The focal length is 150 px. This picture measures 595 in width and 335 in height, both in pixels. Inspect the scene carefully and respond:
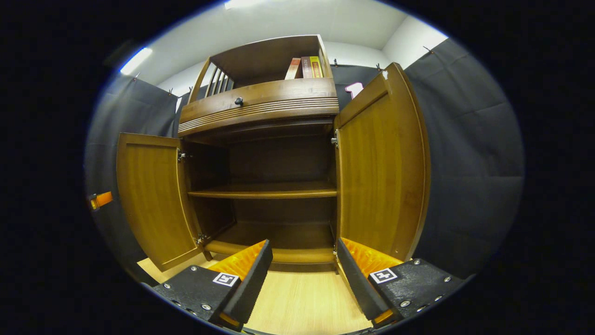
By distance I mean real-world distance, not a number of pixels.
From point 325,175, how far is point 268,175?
30.7 cm

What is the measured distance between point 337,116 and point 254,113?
0.23m

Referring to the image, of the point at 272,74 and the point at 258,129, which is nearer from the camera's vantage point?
the point at 258,129

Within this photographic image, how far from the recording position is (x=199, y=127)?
0.40m

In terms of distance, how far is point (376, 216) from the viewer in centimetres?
19.1

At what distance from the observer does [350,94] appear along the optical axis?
34.47 inches

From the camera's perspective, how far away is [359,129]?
0.791ft

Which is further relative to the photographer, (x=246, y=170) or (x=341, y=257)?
(x=246, y=170)

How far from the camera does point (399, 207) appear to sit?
137 mm

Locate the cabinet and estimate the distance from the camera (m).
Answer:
(261, 99), 0.386 m

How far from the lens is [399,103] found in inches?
4.57

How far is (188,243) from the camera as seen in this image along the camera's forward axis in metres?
0.39

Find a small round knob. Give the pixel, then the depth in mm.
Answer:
[238, 101], 367 mm

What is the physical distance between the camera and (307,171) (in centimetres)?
79.0

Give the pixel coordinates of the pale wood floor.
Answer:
(304, 302)

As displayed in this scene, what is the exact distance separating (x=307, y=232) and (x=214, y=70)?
1155 millimetres

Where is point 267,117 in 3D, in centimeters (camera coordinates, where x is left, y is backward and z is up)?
(8.8, -38.4, 16.9)

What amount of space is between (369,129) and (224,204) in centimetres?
81.0

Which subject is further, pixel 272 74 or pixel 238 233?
pixel 272 74

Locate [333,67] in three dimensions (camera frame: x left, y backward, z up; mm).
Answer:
(-272, -886, 927)
